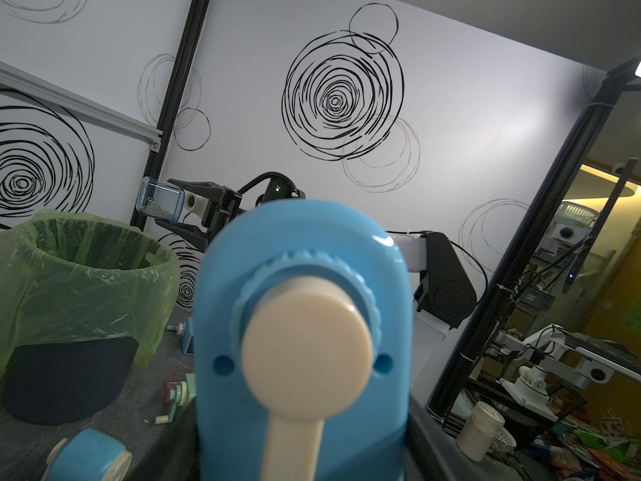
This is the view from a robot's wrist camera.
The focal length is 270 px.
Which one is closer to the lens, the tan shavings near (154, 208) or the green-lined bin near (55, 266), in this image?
The green-lined bin
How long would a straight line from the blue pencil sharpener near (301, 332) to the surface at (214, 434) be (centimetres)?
About 4.1 centimetres
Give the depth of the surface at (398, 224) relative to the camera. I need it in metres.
About 0.747 metres
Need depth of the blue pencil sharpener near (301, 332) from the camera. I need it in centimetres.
About 5.6 centimetres
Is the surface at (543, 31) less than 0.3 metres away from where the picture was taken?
No
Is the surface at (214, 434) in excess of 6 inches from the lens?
No
